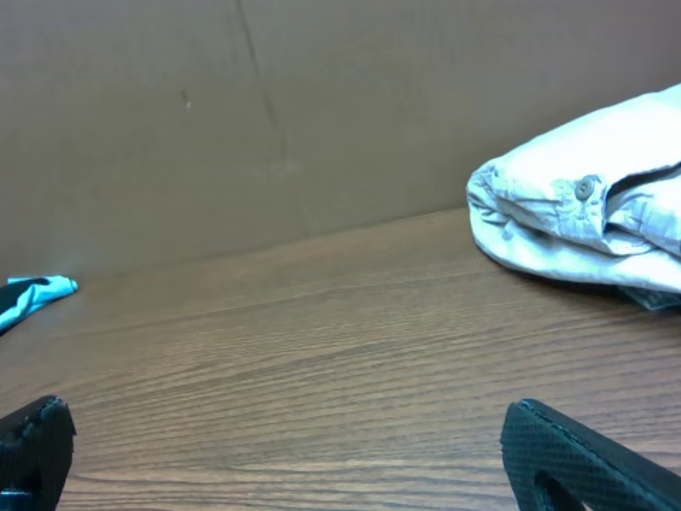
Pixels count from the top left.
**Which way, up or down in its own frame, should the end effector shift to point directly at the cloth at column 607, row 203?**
down

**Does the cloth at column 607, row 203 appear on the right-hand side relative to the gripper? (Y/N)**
Y

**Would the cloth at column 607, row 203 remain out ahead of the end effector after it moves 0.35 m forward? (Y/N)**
N

